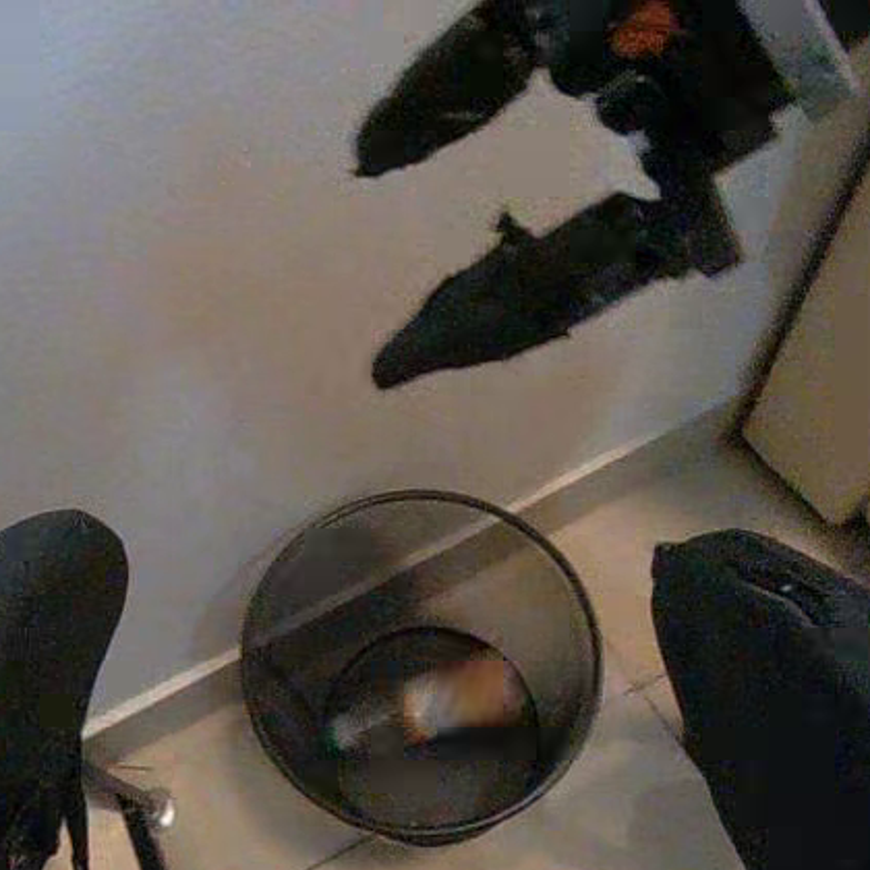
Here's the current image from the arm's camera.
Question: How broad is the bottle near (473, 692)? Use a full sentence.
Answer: Measured across, the bottle near (473, 692) comes to 6.0 centimetres.

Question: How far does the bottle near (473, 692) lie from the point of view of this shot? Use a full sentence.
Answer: The bottle near (473, 692) sits 83.8 centimetres from the camera.

